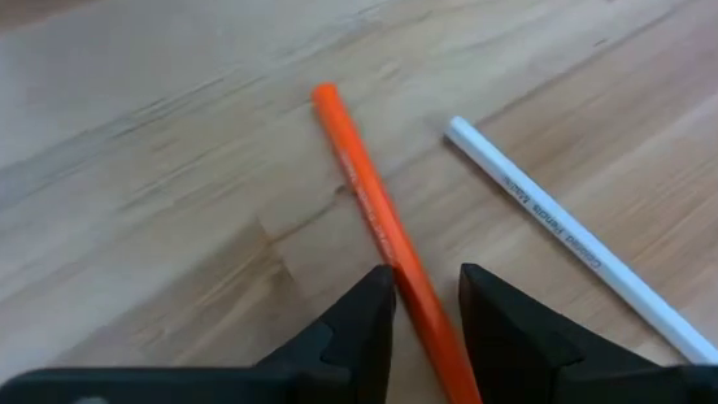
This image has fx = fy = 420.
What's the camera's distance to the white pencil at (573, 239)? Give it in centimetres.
11.6 cm

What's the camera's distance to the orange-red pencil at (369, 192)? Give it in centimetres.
11.6 cm

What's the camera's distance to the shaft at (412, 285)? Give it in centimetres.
10.8 cm

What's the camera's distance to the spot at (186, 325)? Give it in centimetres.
10.6 cm

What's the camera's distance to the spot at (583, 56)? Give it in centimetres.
14.1 cm

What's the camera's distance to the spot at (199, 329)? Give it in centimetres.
10.6 cm

